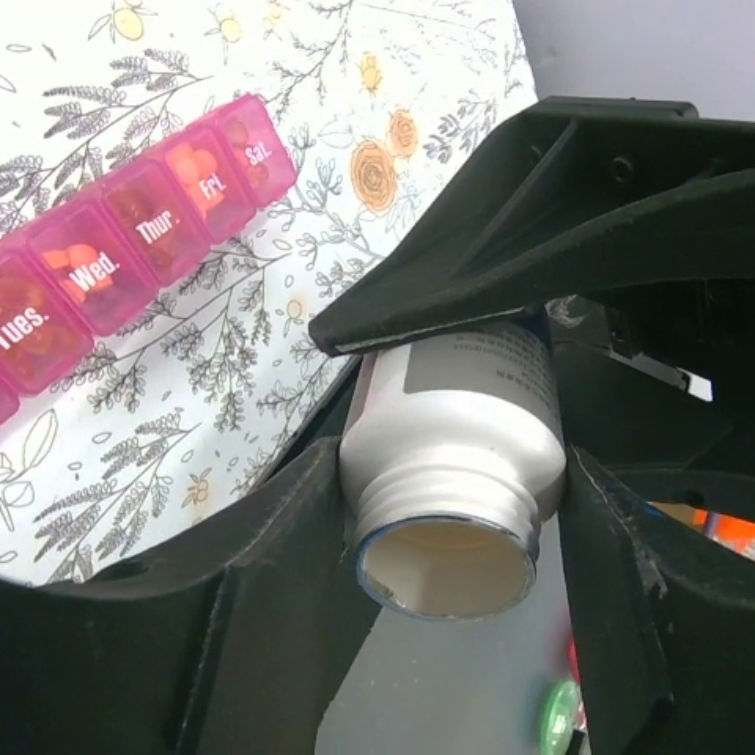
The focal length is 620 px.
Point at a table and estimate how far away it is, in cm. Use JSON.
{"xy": [379, 95], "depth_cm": 34.5}
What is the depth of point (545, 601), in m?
0.585
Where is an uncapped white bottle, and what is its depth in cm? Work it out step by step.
Position in the image: (472, 401)
Edges: (433, 337), (476, 616)
Span in pixels = √((476 − 433)² + (616 − 337)²) = 282 px
Real span ≈ 6.0 cm
Distance from the camera = focal length × real span ÷ span in pixels = 620 × 6.0 ÷ 282 = 13.2 cm
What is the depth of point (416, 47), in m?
0.370
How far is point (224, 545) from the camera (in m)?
0.083
